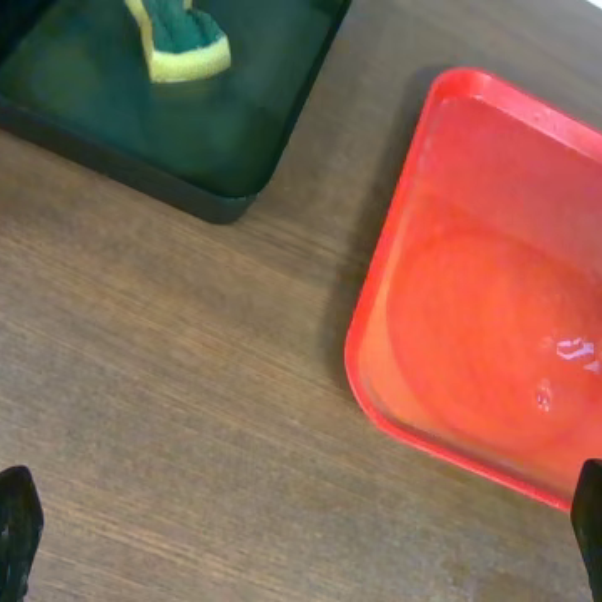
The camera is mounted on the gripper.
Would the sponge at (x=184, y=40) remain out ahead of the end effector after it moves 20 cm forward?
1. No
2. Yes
2. Yes
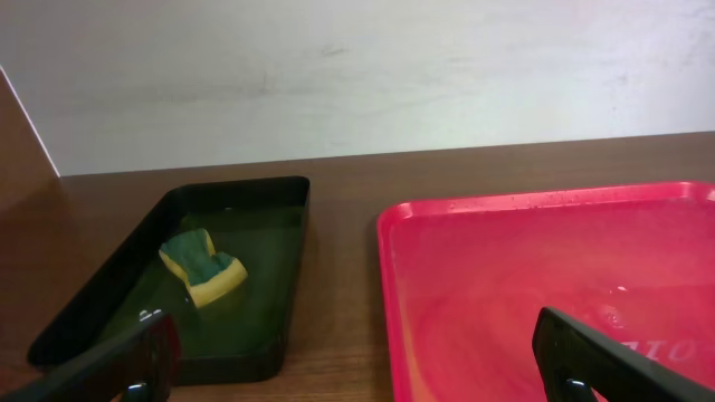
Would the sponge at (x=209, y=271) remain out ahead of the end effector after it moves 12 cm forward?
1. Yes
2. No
1. Yes
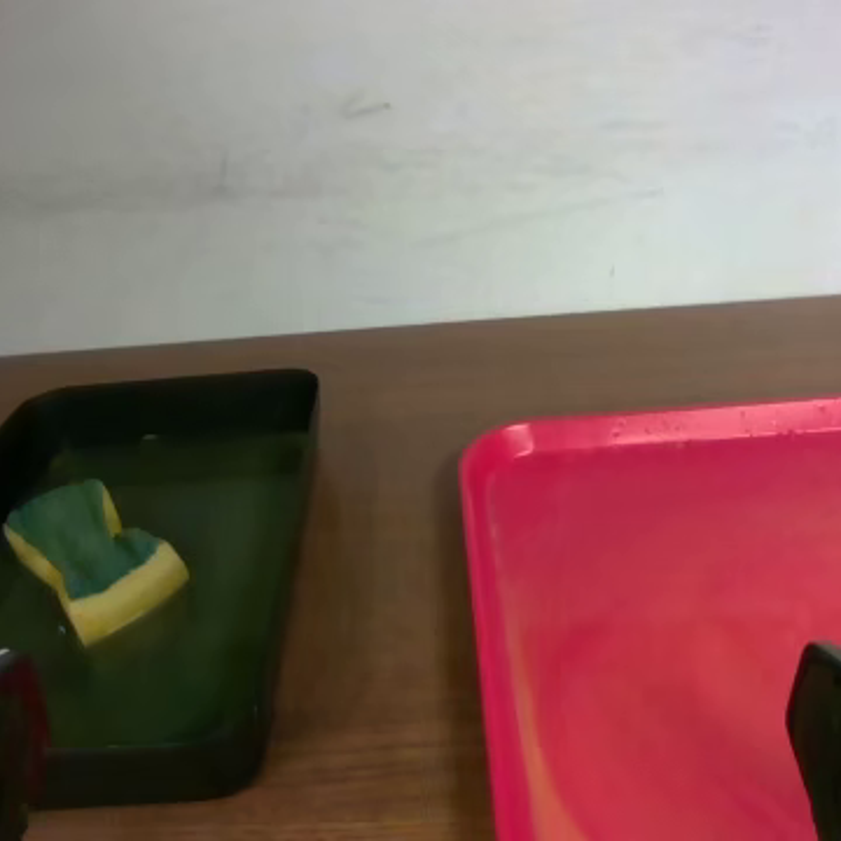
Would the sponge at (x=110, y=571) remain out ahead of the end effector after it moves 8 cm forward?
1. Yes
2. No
1. Yes
